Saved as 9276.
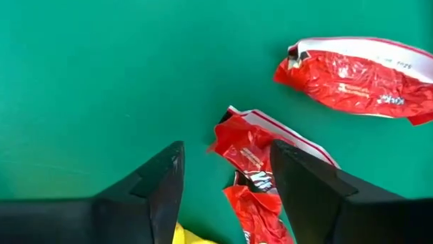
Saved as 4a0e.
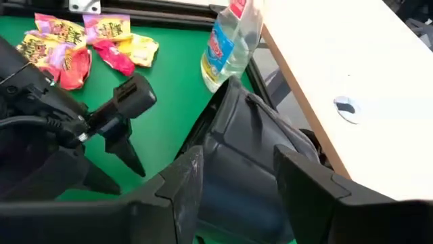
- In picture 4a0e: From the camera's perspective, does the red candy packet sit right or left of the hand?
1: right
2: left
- 2
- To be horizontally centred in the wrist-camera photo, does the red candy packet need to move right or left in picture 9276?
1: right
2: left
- 2
